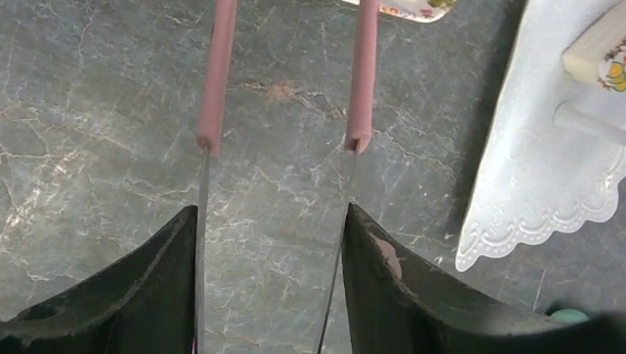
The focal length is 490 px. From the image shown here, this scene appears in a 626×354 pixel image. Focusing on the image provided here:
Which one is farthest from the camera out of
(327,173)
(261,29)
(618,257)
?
(618,257)

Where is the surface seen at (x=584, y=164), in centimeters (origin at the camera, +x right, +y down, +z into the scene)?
(26.4, -1.3, 49.3)

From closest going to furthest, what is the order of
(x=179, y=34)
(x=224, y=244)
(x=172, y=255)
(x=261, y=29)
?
(x=172, y=255) → (x=179, y=34) → (x=261, y=29) → (x=224, y=244)

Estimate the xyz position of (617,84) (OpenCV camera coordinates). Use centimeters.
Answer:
(23.6, -7.2, 39.0)

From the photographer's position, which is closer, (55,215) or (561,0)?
(55,215)

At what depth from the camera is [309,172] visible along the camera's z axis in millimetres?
311

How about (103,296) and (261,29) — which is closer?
(103,296)

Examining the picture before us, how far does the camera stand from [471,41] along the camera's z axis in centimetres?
34.0

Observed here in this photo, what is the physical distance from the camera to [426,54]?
0.322 m

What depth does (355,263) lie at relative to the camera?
0.387ft

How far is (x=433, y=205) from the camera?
0.400 meters

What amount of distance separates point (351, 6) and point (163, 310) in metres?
0.224

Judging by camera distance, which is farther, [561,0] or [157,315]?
[561,0]

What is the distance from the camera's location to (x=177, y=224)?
4.75 inches

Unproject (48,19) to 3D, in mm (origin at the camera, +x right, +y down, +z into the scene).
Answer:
(-111, -66, 192)

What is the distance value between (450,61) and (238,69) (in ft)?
0.523

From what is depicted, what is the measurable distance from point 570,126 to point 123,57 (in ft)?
1.226

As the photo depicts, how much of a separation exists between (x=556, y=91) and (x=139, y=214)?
1.154 ft

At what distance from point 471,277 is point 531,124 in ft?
0.520

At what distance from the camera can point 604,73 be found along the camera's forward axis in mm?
382

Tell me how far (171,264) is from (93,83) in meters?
0.149

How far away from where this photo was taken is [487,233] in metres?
0.436

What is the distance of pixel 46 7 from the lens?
0.190 m
